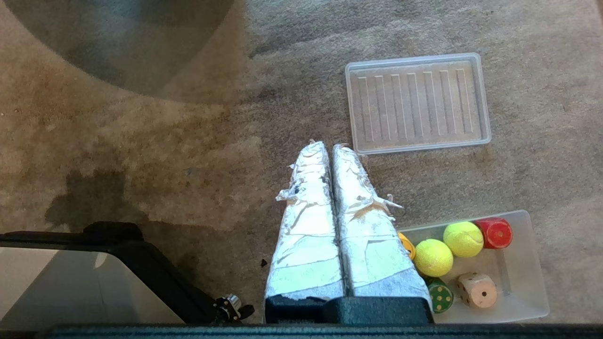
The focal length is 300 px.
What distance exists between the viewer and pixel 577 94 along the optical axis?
24.14 inches

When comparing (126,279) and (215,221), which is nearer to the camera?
(126,279)

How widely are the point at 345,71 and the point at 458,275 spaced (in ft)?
1.483

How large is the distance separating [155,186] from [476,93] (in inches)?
26.37

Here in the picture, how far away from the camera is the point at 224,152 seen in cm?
59.9

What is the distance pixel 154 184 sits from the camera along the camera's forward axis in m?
0.595

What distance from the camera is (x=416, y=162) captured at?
0.598 metres

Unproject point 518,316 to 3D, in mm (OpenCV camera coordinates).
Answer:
(372, 250, 515)

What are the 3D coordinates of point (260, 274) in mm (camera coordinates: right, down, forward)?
(-81, 199, 582)

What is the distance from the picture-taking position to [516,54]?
616mm

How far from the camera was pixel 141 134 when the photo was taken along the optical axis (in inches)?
23.70

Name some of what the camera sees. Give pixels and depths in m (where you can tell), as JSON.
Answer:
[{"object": "clear box", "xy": [527, 263]}, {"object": "yellow die", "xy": [406, 244]}, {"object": "flat ribbed lid", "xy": [419, 103], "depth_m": 0.606}, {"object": "red die", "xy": [494, 233], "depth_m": 0.538}, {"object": "beige die", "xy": [476, 289], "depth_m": 0.529}, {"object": "dark green die", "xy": [440, 297], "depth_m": 0.524}]

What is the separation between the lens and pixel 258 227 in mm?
589

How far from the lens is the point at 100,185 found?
595mm

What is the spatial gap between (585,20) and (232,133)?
76.7 cm

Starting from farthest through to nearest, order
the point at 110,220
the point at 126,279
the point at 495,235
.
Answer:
the point at 110,220 → the point at 495,235 → the point at 126,279

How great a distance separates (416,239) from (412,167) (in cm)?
14.0

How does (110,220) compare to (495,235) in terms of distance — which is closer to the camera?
(495,235)
